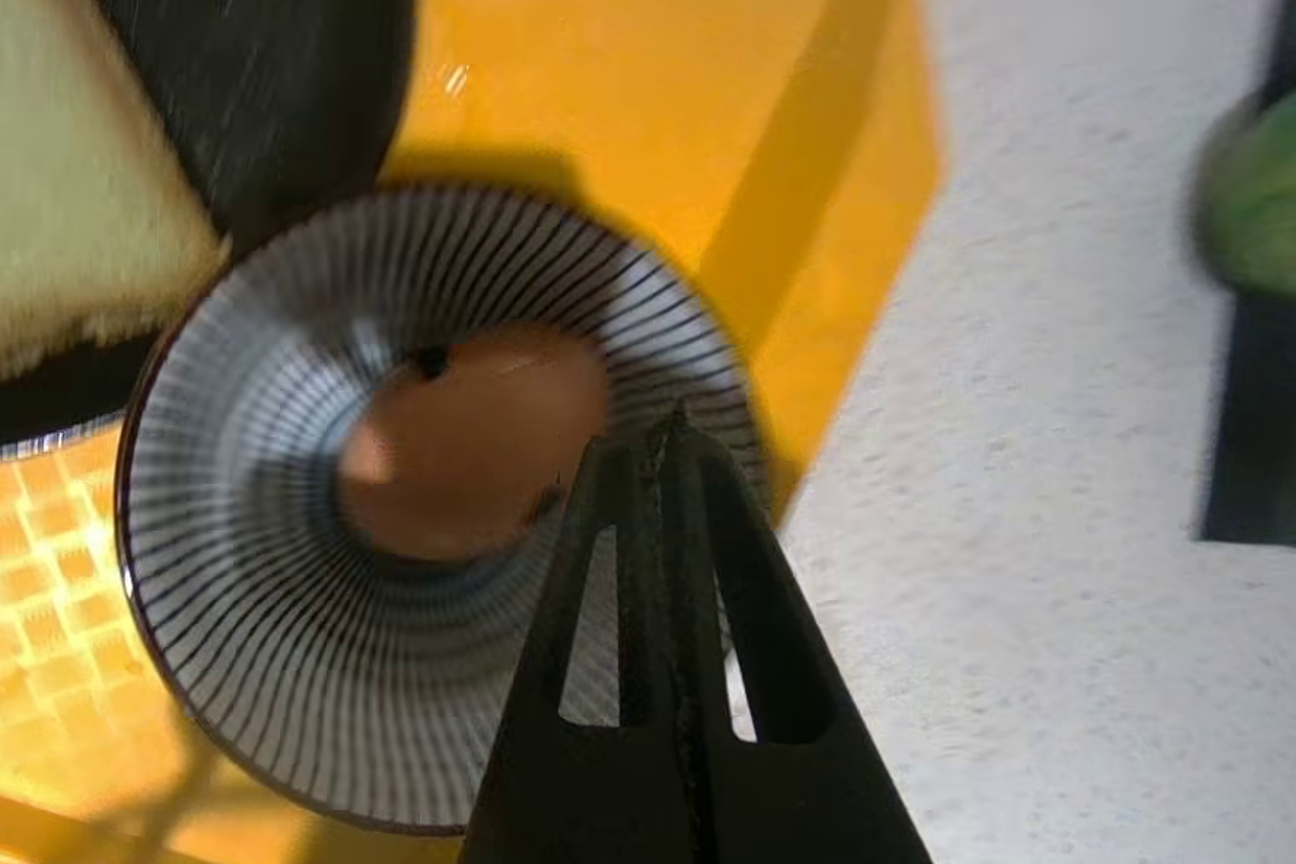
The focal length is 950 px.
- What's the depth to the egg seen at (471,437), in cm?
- 17.5 centimeters
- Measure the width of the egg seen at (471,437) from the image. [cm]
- 3.6 centimeters
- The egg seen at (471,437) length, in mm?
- 56 millimeters
